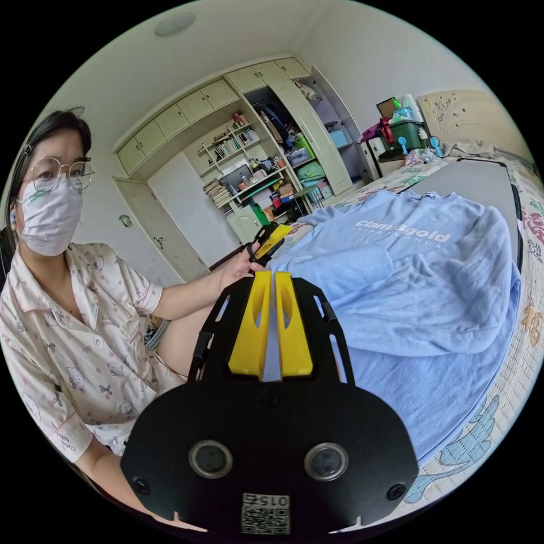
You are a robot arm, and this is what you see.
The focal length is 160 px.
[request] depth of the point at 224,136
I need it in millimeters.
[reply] I'd say 3230 mm.
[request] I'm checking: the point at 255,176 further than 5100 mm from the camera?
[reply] no
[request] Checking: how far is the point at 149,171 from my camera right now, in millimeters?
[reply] Close to 3418 mm.
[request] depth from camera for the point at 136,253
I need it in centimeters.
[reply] Around 266.2 cm.
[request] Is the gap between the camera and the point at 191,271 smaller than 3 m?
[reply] no
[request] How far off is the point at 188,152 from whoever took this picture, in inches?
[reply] It's 135.8 in away.
